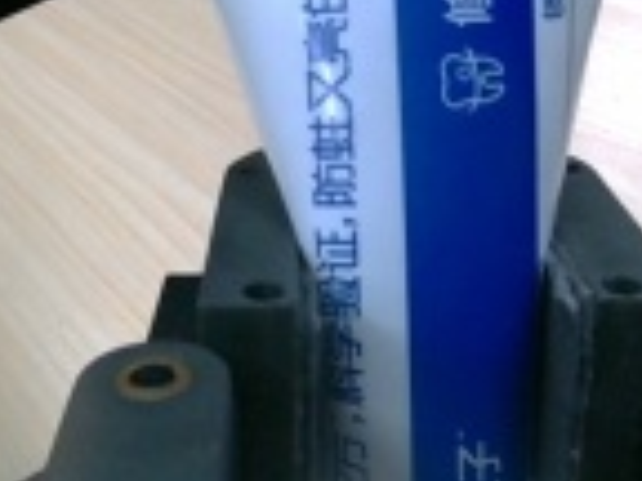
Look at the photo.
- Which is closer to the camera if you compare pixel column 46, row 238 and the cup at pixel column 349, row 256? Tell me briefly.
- This photo doesn't show any cup.
- Where in the image do you see the tube, and how far from the camera (in cm)?
- column 416, row 51, 7.7 cm
- How far from the camera would you say pixel column 519, row 198 is? Tell me briefly.
- Somewhere near 8.2 cm.
- Please tell me the depth of pixel column 314, row 429 as seen from the camera. Tell me briefly.
- I'd say 8.6 cm.
